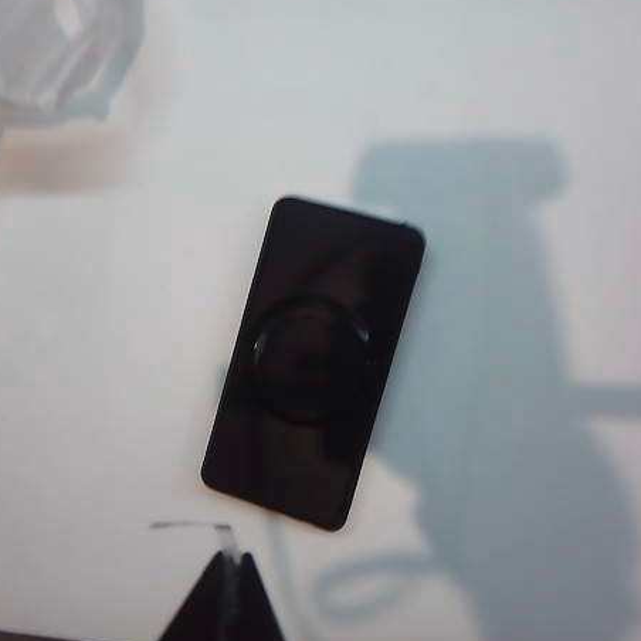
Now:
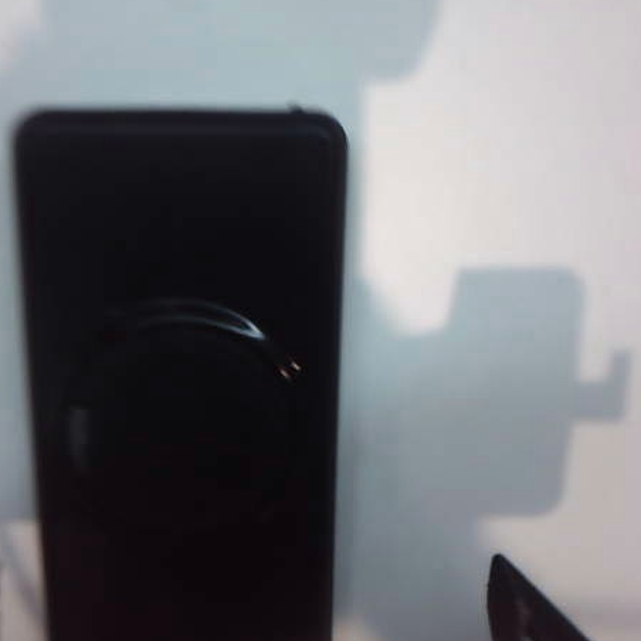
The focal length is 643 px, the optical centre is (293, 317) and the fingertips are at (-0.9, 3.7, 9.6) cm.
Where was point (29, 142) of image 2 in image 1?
[279, 209]
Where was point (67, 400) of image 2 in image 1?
[260, 329]
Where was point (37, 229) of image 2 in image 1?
[270, 246]
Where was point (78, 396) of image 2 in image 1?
[265, 328]
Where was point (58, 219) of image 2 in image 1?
[280, 244]
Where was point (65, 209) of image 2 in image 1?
[285, 241]
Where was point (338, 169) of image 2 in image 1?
[418, 255]
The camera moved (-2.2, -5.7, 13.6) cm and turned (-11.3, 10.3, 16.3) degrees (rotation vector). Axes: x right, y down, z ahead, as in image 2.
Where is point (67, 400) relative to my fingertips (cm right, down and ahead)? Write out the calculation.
Match in image 1: (260, 329)
Lens distortion: small
Without the rotation = (260, 329) rotated by (11.3, -10.3, -16.3) degrees = (128, 227)
Disparity in y = 227 - 400 = -173 px
Pixels from centre = 227 - 317 = -90 px
Depth = (focal length * move down - pixels from centre * move ahead) / disparity = (643 * (-5.7) - (-90) * 13.6) / (-173) = (-3665.1 - (-1224)) / (-173) = -2441.1 / (-173) = 14.1 cm
Right of the camera = (x - centre x) * depth / focal length = (67 - 293) * 14.1 / 643 = -5.0 cm
Down from the camera = (y - centre y) * depth / focal length = (400 - 317) * 14.1 / 643 = 1.8 cm
Offset = (right, down, depth) - fingertips = (-5.0, 1.8, 14.1) - (-0.9, 3.7, 9.6) = (-4.1, -1.9, 4.5) cm
Would closing now pinch that exact spot? no
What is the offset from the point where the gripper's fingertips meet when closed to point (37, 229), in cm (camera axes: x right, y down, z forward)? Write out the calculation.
Match in image 1: (270, 246)
Lens distortion: small
Without the rotation = (270, 246) rotated by (11.3, -10.3, -16.3) degrees = (111, 138)
Disparity in y = 138 - 229 = -91 px
Pixels from centre = 138 - 317 = -179 px
Depth = (focal length * move down - pixels from centre * move ahead) / disparity = (643 * (-5.7) - (-179) * 13.6) / (-91) = (-3665.1 - (-2434.4)) / (-91) = -1230.7 / (-91) = 13.5 cm
Right of the camera = (x - centre x) * depth / focal length = (37 - 293) * 13.5 / 643 = -5.4 cm
Down from the camera = (y - centre y) * depth / focal length = (229 - 317) * 13.5 / 643 = -1.8 cm
Offset = (right, down, depth) - fingertips = (-5.4, -1.8, 13.5) - (-0.9, 3.7, 9.6) = (-4.5, -5.5, 3.9) cm
Would closing now pinch that exact spot? no
